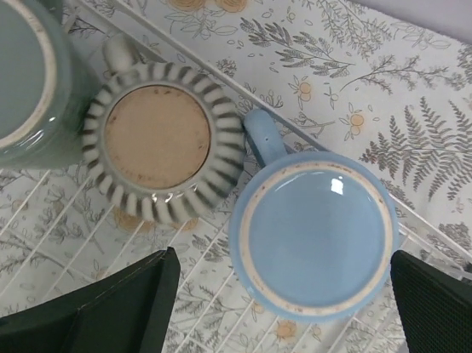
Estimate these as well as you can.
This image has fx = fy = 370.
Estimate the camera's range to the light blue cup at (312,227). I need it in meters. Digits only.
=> 0.212
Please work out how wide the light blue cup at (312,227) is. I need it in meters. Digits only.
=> 0.097
